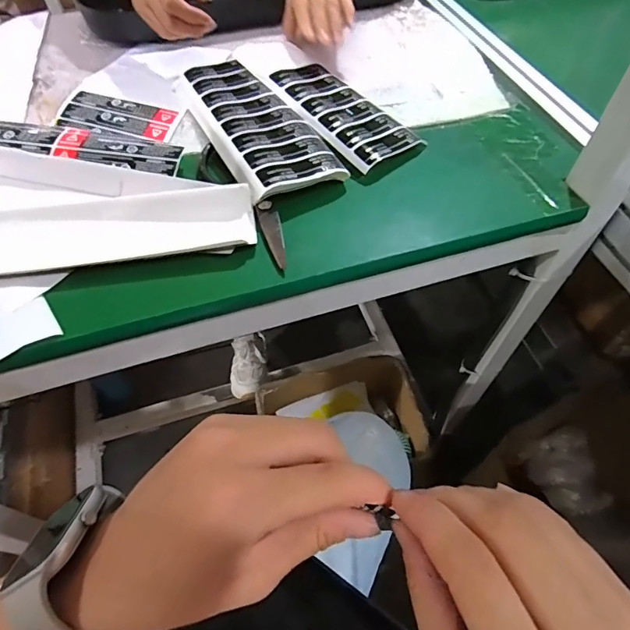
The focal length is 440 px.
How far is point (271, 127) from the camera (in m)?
0.444
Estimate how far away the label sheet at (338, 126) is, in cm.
47.3
